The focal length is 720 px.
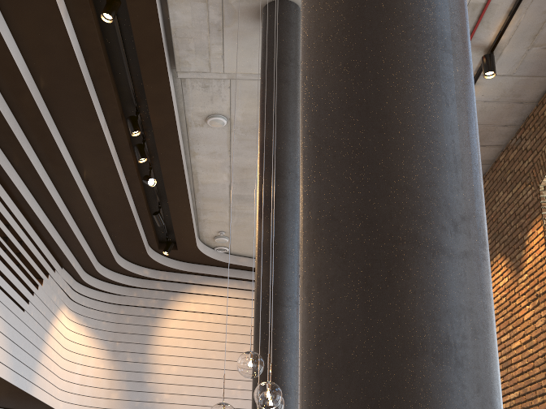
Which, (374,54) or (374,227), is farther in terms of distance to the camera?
(374,54)

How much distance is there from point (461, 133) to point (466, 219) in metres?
0.18

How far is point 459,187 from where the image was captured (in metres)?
1.39

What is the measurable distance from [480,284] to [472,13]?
21.8ft

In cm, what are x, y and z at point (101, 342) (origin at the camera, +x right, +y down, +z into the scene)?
(-320, 256, 1301)

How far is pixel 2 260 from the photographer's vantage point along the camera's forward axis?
9.04 metres

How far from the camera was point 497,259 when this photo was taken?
1000 centimetres

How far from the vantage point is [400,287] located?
1281 mm

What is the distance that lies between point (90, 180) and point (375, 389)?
938cm

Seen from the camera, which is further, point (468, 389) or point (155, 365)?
point (155, 365)

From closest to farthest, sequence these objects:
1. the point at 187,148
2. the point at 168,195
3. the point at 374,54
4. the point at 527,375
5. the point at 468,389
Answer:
the point at 468,389
the point at 374,54
the point at 527,375
the point at 187,148
the point at 168,195

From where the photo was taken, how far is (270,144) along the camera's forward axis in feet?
21.1

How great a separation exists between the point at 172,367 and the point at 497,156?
6.91 m

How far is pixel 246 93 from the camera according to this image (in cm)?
878

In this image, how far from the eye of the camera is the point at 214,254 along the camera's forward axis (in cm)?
1365

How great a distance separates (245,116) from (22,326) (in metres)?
4.27

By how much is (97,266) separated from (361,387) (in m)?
12.0

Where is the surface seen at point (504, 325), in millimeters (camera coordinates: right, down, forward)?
(3023, 1603, 9604)

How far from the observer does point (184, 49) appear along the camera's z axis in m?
7.74

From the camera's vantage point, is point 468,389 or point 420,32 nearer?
point 468,389

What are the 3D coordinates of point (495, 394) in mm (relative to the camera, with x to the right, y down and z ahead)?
(391, 337, 1281)

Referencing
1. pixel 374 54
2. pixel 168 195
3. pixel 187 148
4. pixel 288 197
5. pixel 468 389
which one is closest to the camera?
pixel 468 389

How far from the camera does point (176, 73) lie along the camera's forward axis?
8148mm
